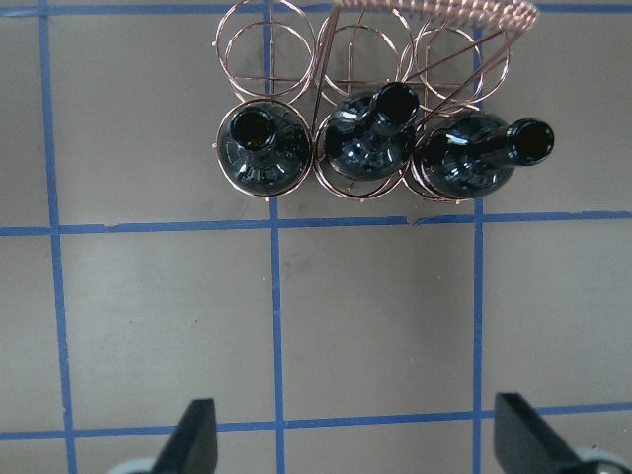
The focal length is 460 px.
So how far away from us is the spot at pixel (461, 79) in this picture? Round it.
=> Looks like 52cm.
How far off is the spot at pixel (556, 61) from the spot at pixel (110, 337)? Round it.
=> The distance is about 60cm.
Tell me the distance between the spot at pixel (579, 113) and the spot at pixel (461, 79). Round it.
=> The distance is about 14cm.
